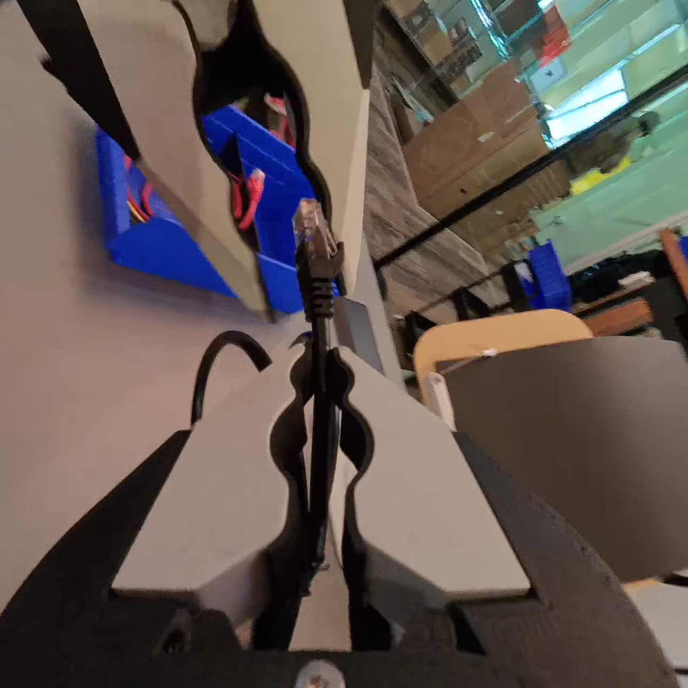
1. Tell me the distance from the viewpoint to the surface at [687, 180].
Around 439.3 centimetres.
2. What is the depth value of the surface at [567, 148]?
Roughly 178.3 centimetres from the viewpoint.
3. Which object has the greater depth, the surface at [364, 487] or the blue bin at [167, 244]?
The blue bin at [167, 244] lies farther out.
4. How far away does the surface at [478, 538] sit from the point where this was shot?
I'd estimate 6.9 centimetres.
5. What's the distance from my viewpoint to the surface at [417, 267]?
313.4 centimetres.
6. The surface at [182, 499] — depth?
Close to 7.4 centimetres.
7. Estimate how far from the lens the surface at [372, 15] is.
That's 13.8 centimetres.
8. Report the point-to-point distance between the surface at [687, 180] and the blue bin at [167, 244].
Straight line: 538.8 centimetres.
